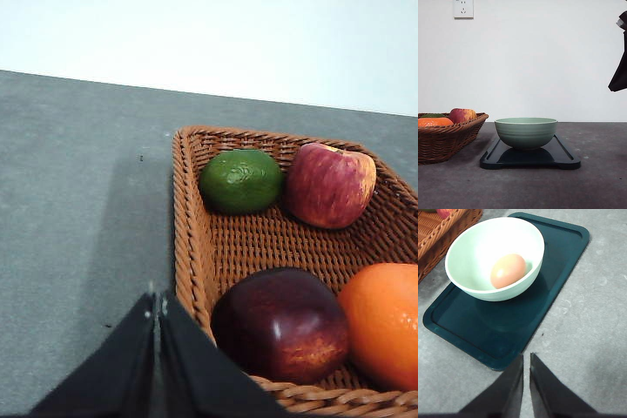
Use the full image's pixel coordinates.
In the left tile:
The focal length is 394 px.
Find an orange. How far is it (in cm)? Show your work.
Pixel: (389, 323)
Opposite edges: (383, 264), (383, 382)
Apparent size = 382 - 264 = 118 px
True size: about 6.6 cm
Depth = focal length * true size / apparent size = 394 * 6.6 / 118 = 22.0 cm
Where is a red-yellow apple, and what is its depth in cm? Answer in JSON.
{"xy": [330, 183], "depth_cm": 32.3}
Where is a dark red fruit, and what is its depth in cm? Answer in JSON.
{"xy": [280, 325], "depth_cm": 19.0}
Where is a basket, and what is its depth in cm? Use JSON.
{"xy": [189, 219], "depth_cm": 25.6}
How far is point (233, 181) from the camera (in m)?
0.332
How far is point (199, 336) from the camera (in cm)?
9.6
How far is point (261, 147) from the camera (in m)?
0.404
